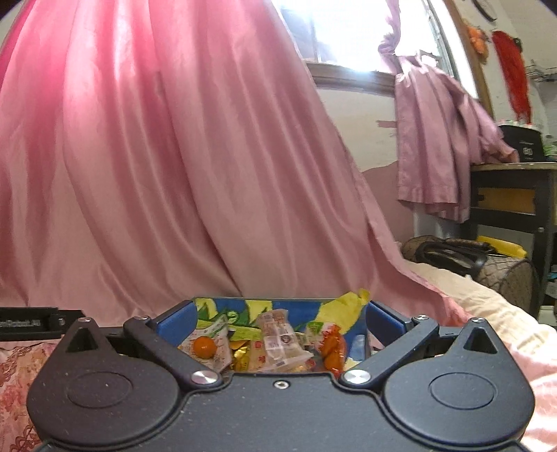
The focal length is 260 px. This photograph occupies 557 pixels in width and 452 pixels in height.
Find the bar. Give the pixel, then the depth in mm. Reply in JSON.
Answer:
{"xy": [279, 336], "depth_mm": 297}

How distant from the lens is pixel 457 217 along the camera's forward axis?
661 mm

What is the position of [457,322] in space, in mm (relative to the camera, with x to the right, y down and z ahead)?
(249, 117, 293)

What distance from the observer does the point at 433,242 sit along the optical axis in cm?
58.5

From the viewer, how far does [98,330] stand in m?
0.068

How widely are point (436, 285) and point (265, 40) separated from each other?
1.967ft

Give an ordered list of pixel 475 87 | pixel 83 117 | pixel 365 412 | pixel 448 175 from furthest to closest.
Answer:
1. pixel 475 87
2. pixel 448 175
3. pixel 83 117
4. pixel 365 412

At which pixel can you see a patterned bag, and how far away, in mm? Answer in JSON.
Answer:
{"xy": [470, 257], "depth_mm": 438}

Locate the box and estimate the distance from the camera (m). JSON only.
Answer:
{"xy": [223, 303], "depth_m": 0.520}

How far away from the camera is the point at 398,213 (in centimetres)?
69.1

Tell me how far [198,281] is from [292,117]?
1.280 ft

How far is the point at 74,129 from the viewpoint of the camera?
14.81 inches

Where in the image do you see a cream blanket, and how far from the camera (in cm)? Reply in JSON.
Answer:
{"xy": [487, 306], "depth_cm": 28.0}

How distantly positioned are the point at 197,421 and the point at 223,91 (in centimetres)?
54.2

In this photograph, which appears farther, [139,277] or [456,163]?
[456,163]

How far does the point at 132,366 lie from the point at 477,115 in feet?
2.781

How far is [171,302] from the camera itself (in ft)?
1.707

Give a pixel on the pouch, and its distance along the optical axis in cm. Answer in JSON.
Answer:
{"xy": [205, 346], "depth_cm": 33.8}

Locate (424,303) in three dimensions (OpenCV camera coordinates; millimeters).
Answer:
(226, 101, 357)

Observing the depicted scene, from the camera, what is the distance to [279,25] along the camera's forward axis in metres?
0.414

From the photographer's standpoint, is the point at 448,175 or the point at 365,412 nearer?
the point at 365,412

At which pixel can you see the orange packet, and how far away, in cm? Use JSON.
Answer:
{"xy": [332, 348], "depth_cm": 30.1}

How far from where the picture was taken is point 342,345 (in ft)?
0.984
